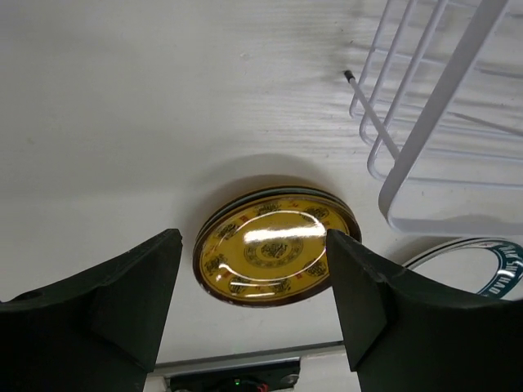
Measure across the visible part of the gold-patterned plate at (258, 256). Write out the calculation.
Real size ≈ 14.6 cm
Edge pixels: (193, 263), (359, 230)
Size in pixels = √((359 - 193)² + (263 - 230)²) = 169 px
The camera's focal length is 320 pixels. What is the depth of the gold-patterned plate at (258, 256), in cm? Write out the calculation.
Distance = focal length · real size / size in pixels = 320 · 14.6 / 169 = 27.6 cm
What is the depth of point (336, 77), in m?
0.22
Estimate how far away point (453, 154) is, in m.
0.27
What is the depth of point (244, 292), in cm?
32.3
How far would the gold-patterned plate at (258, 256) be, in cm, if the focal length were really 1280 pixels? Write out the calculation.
Distance = focal length · real size / size in pixels = 1280 · 14.6 / 169 = 110.6 cm
